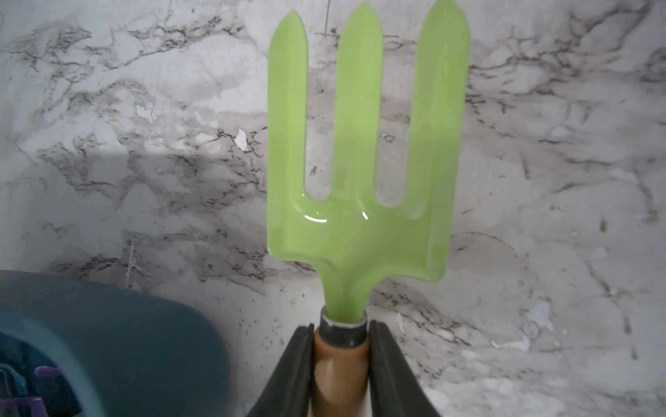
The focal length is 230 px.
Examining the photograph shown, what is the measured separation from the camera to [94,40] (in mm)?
185

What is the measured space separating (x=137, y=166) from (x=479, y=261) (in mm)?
223

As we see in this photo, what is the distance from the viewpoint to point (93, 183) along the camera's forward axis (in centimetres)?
17.4

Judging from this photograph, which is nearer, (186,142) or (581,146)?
(581,146)

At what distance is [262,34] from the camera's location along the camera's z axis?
0.493 feet

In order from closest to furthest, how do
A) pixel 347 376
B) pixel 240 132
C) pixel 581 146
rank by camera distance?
pixel 347 376 → pixel 581 146 → pixel 240 132

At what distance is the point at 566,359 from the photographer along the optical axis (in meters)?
0.103

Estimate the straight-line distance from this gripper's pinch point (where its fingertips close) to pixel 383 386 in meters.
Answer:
0.032

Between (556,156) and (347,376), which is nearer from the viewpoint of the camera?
(347,376)

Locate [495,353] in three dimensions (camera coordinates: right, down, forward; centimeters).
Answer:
(7.5, 6.4, 10.9)

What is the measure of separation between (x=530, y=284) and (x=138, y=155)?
0.812ft

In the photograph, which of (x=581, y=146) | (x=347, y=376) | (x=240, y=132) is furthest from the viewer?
(x=240, y=132)

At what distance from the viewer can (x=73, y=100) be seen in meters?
0.185

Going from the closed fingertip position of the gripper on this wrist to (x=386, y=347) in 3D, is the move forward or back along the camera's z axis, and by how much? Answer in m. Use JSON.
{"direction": "back", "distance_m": 0.017}

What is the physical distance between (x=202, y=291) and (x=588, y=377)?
0.199 meters

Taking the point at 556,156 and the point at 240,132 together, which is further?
the point at 240,132

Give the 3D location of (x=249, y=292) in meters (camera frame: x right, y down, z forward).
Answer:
(-0.051, 0.047, 0.139)

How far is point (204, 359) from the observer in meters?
0.115

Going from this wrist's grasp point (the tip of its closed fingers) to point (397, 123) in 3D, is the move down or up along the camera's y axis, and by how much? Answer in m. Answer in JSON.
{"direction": "up", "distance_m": 0.092}

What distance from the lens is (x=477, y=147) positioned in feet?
0.381

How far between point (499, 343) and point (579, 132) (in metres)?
0.098

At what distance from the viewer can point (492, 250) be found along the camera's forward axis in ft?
0.365

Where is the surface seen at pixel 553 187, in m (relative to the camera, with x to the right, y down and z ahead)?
(0.101, -0.009, 0.108)

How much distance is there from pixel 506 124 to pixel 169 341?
0.605 feet

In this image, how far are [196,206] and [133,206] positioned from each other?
0.053m

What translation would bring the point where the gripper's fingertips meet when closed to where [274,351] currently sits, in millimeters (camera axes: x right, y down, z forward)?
(-35, 26, 38)

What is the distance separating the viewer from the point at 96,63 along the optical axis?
182 mm
